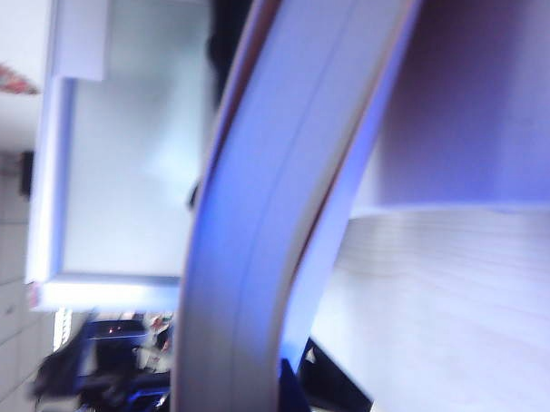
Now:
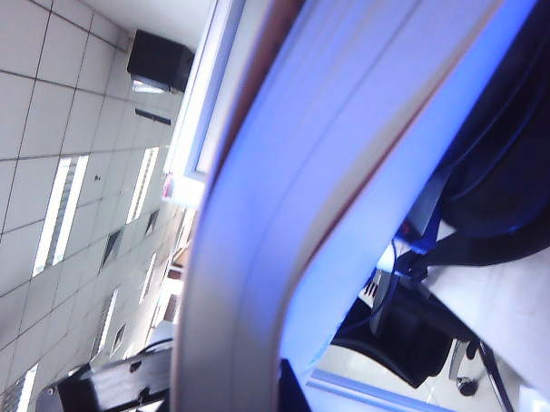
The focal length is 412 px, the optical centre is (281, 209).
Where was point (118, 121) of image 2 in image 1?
[21, 245]
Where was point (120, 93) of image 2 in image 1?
[17, 218]
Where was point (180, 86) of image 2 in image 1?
hidden
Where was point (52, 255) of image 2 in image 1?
out of view
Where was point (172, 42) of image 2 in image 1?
hidden
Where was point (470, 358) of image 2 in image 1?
hidden
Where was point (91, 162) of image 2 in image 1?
out of view
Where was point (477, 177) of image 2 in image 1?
hidden
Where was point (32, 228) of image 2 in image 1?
out of view
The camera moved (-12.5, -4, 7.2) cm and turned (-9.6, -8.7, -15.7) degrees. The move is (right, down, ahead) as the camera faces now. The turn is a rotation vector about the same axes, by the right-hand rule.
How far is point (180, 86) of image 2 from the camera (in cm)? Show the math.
Same point in image 1: hidden, so can't triangulate
Depth by eye: about 345.3 cm
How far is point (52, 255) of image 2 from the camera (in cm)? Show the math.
Same point in image 1: out of view, so can't triangulate
Depth by eye: about 365.8 cm
